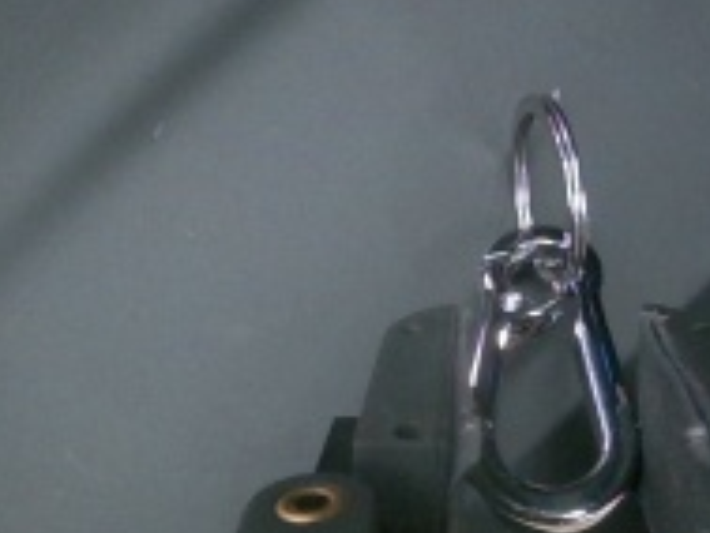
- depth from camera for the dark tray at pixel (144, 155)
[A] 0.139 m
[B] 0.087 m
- [A] 0.139 m
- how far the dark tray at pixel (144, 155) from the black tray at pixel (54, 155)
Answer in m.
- 0.014 m
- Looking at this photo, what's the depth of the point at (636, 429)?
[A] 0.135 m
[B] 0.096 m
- [B] 0.096 m
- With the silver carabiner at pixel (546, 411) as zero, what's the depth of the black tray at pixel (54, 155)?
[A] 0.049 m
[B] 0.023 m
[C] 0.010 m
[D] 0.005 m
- [B] 0.023 m
